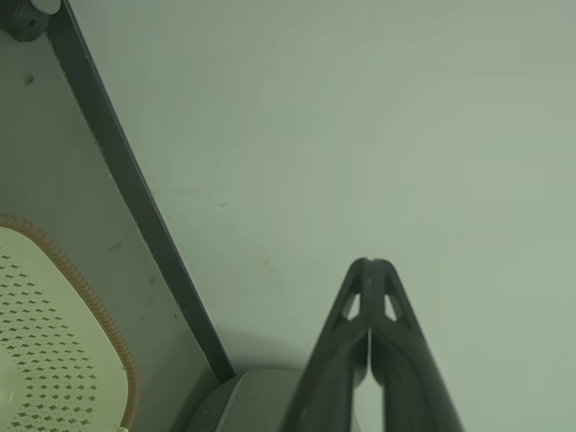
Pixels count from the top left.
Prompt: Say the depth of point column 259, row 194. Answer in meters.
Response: Looks like 0.653 m.

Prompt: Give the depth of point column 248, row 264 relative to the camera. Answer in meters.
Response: Its depth is about 0.732 m.

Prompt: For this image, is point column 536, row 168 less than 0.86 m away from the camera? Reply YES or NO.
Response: YES

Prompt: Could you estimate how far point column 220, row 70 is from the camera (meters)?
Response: The depth is 0.573 m.

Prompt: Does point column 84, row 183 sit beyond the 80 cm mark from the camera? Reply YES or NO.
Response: NO

